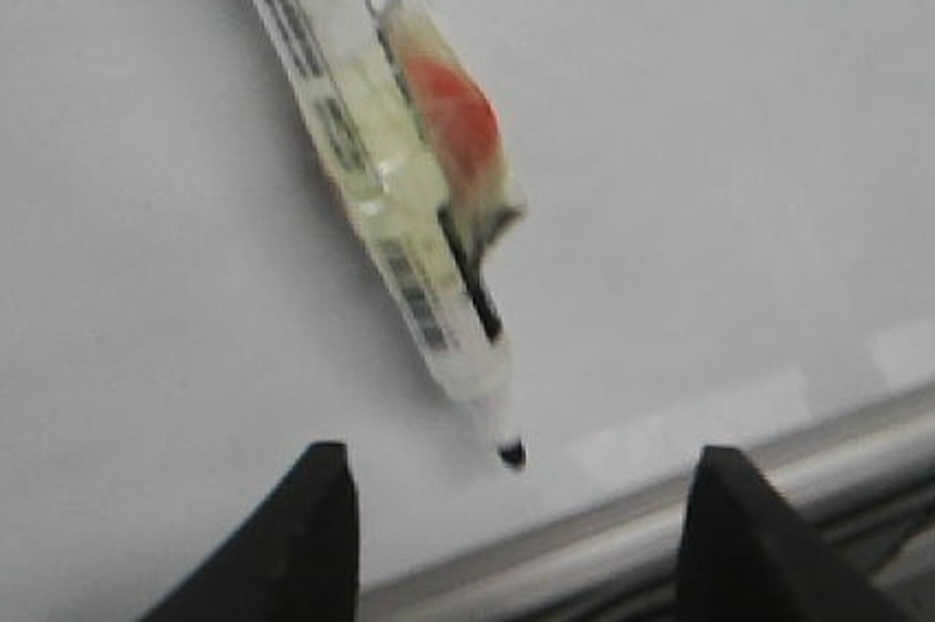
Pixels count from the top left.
pointing at the marker at 335,93: required horizontal and vertical move
Answer:
Translate 2.5 cm left and 3.4 cm up.
Distance the end effector must still advance to come level with the marker at 335,93?
Answer:
Close to 5.3 cm.
